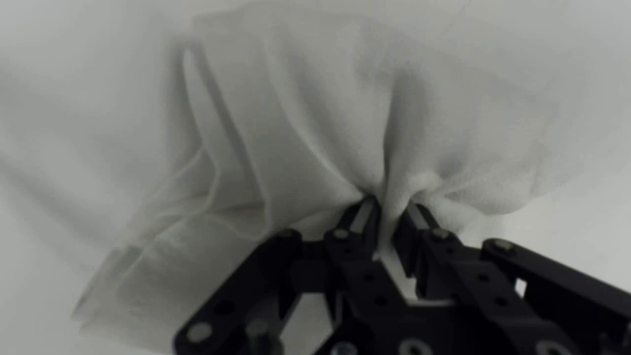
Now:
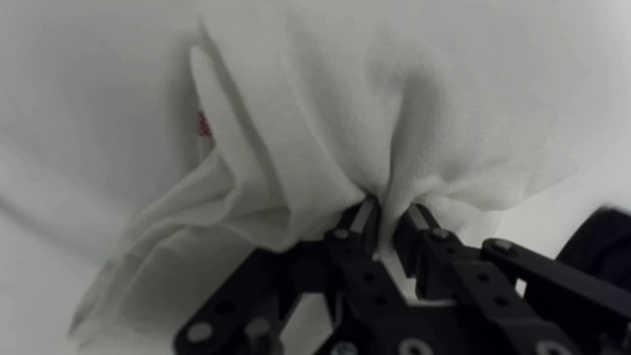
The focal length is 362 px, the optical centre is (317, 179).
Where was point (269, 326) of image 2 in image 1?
on the gripper
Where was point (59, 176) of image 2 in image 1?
out of view
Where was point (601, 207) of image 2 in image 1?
out of view
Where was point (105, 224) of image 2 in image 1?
out of view
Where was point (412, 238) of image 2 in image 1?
on the gripper
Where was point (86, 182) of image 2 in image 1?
out of view
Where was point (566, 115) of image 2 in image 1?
out of view
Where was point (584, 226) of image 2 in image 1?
out of view
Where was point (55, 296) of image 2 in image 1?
out of view
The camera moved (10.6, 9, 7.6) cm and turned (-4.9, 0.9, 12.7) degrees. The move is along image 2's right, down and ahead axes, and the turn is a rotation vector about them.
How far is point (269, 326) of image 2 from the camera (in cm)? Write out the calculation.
Match in image 1: it moves with the camera, so can't triangulate
Depth ≈ 9.1 cm
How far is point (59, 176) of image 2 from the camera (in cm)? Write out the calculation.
Match in image 1: out of view, so can't triangulate
Depth ≈ 13.3 cm
